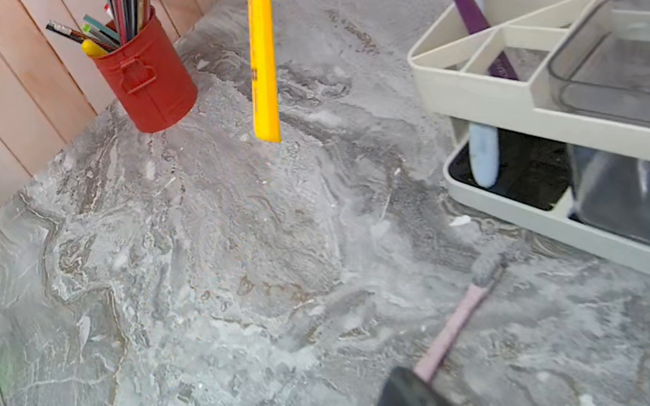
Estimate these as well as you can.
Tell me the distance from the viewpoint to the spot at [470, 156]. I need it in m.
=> 0.429 m
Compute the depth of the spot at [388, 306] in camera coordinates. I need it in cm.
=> 39.3 cm
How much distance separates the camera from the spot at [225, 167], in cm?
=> 53.0 cm
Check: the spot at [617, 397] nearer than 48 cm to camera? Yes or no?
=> Yes
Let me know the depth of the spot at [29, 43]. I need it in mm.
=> 630 mm
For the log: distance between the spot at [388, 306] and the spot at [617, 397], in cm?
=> 11.2 cm
